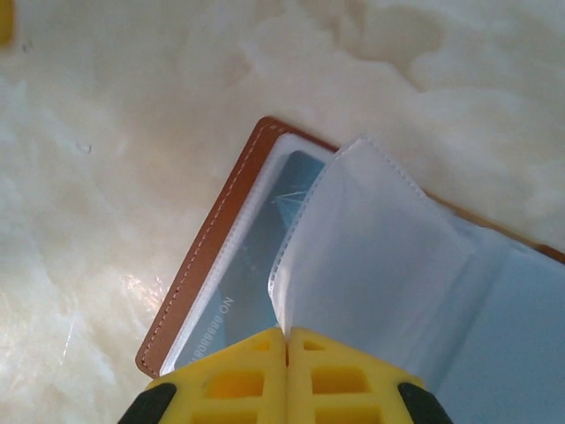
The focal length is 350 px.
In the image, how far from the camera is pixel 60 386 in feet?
0.45

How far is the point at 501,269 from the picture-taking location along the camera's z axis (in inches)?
4.37

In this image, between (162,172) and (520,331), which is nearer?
(520,331)

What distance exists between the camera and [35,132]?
0.15m

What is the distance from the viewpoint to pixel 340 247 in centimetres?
12.0

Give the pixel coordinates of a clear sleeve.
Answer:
(371, 230)

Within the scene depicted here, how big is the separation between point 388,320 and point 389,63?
0.09 meters

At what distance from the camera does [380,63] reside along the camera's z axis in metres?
0.13

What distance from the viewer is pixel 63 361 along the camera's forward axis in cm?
13.7

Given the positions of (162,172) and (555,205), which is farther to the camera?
(162,172)

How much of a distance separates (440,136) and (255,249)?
0.08 metres

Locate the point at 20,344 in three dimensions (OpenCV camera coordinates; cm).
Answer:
(-10.7, 5.3, 14.1)

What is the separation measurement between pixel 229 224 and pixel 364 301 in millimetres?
55

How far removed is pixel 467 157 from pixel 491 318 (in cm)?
5.4

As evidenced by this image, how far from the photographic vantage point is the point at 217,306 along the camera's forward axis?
126mm

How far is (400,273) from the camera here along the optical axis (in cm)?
11.6

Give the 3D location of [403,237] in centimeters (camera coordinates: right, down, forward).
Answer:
(4.0, 0.7, 11.7)

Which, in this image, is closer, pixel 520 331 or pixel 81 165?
pixel 520 331
